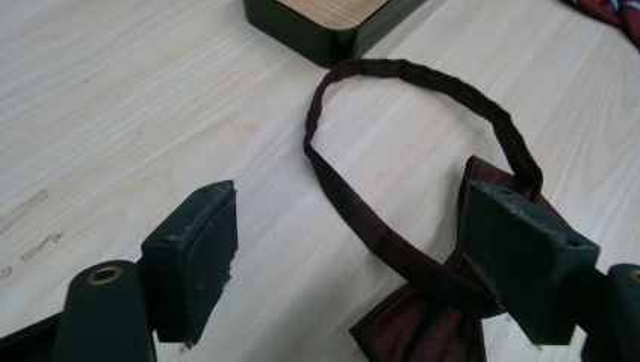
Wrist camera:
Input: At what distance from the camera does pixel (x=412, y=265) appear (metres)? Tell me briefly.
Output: From the viewpoint of this photo, pixel (x=412, y=265) is 0.141 metres away.
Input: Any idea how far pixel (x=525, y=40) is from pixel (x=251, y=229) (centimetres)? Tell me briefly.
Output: Taking depth into account, pixel (x=525, y=40) and pixel (x=251, y=229) are 24.2 centimetres apart.
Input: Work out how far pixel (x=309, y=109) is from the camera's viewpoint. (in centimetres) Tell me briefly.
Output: Pixel (x=309, y=109) has a depth from the camera of 19.3 centimetres.
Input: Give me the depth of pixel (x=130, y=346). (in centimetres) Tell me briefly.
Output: Measured from the camera, pixel (x=130, y=346) is 4.8 centimetres away.
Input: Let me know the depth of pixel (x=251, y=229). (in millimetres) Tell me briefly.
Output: Pixel (x=251, y=229) has a depth from the camera of 162 millimetres.
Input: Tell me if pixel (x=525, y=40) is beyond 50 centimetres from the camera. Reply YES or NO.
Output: NO.
